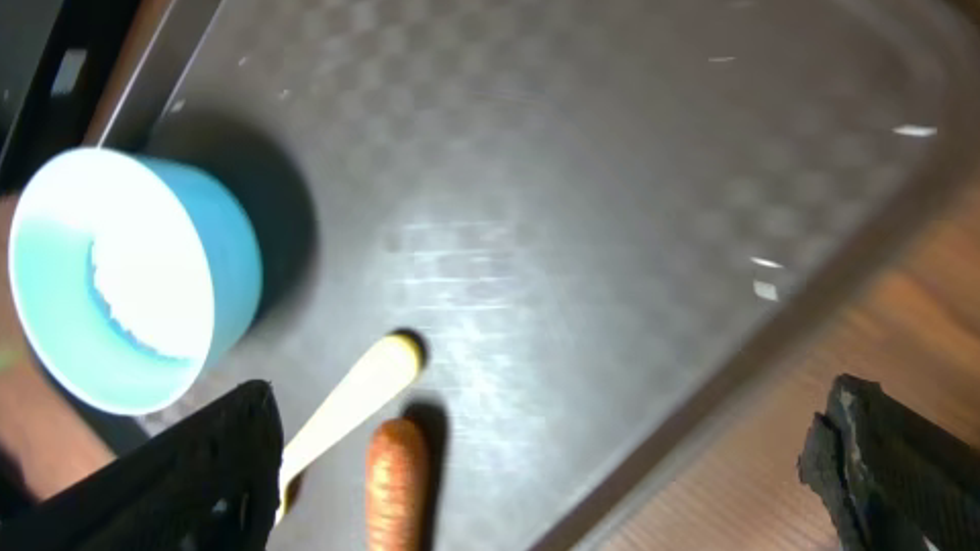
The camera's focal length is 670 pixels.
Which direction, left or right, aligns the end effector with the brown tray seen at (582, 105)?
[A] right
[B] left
A
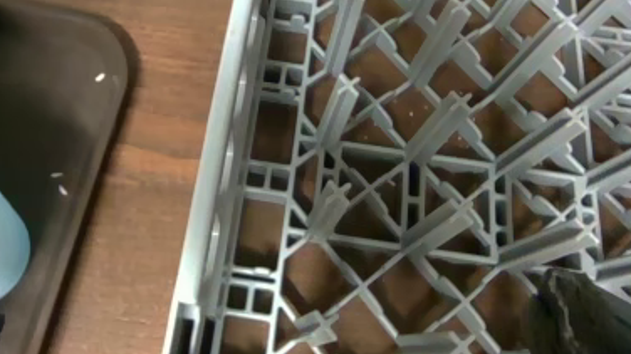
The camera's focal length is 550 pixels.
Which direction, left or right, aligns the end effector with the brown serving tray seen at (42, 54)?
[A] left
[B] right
A
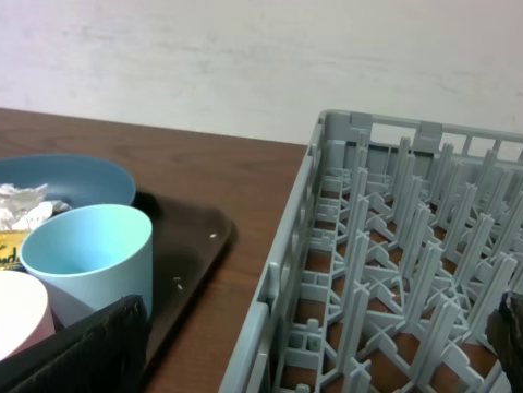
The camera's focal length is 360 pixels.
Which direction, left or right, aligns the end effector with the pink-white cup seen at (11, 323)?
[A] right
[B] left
B
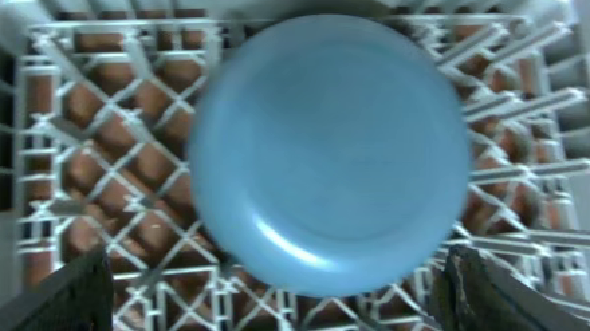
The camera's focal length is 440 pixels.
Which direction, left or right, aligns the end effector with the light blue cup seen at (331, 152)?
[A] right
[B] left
A
